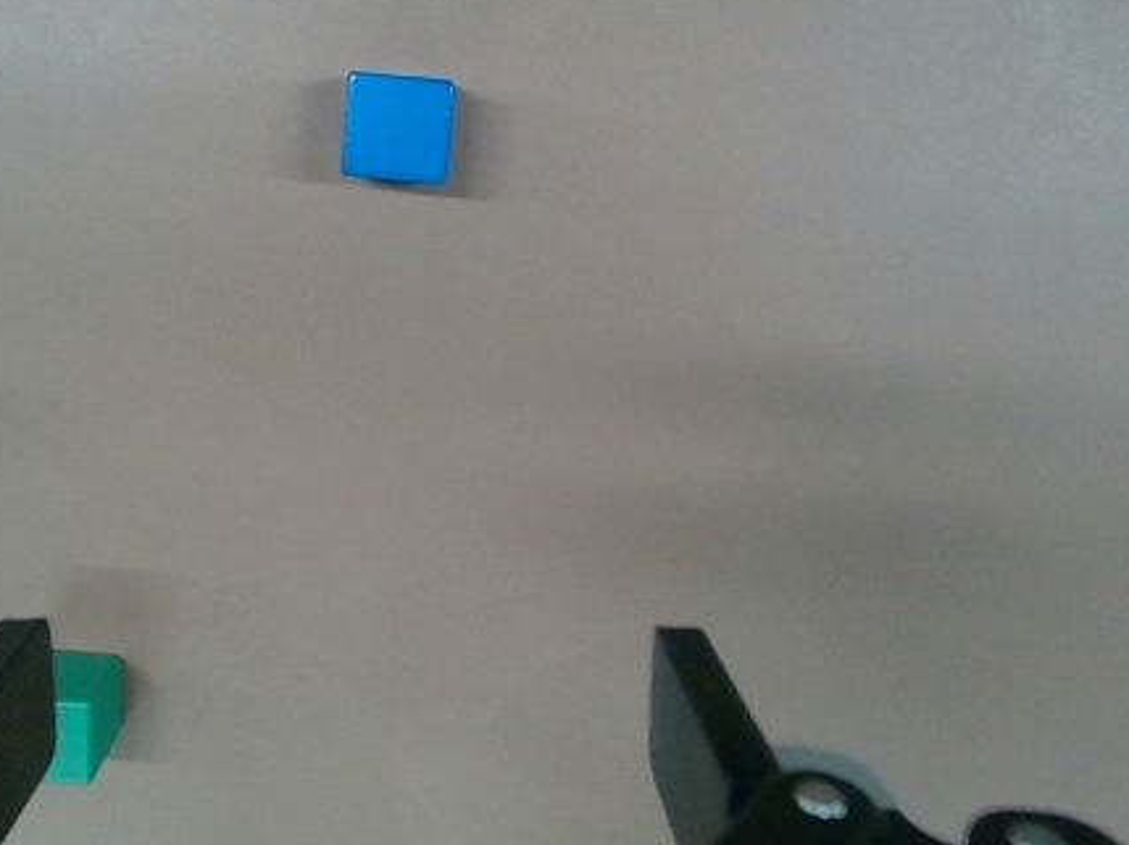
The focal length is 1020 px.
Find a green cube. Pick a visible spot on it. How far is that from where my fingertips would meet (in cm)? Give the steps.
Where the fingertips would meet: at (363, 651), depth ≈ 16.4 cm
Green cube: at (85, 717), depth ≈ 53.3 cm
Ahead = object depth - fingertip depth = 53.3 - 16.4 = 36.9 cm
Right of the fingertips ≈ -17.1 cm
Down from the fingertips ≈ 17.0 cm
Straight-line distance = sqrt(ahead^2 + right^2 + down^2) = sqrt(36.9^2 + (-17.1)^2 + 17.0^2) = 44.1 cm
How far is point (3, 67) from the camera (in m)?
0.53
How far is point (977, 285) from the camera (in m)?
0.53
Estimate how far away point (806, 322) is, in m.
0.54
